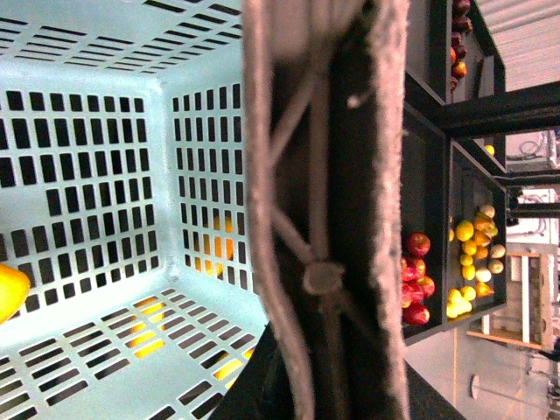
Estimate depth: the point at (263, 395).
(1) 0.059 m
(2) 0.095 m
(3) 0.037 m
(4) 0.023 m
1
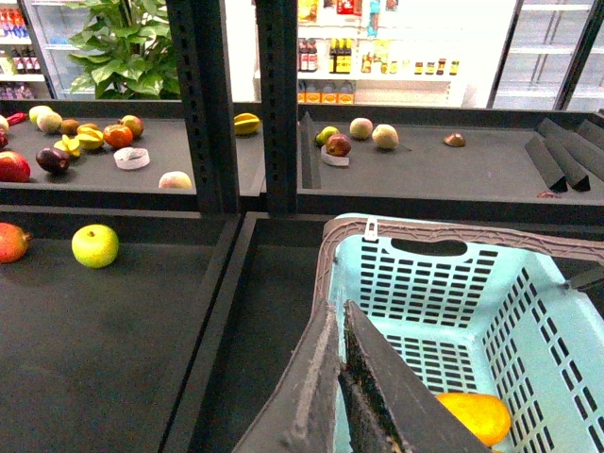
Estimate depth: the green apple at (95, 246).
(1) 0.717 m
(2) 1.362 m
1
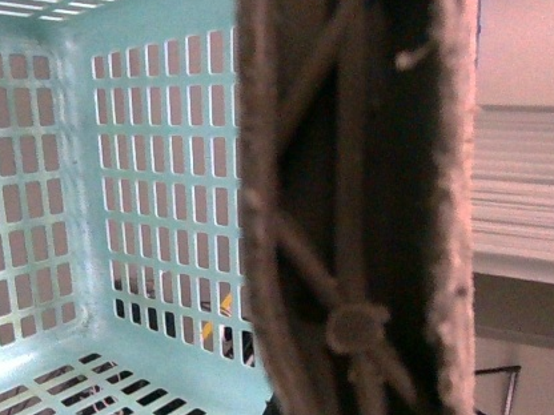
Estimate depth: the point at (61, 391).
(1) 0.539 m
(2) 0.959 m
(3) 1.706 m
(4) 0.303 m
4
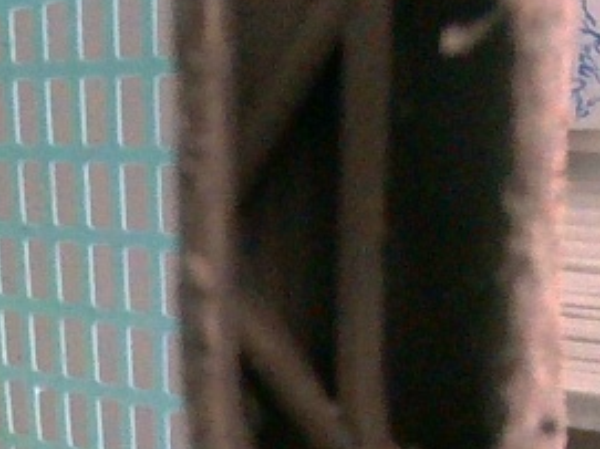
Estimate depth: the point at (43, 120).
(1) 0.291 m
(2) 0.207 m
1
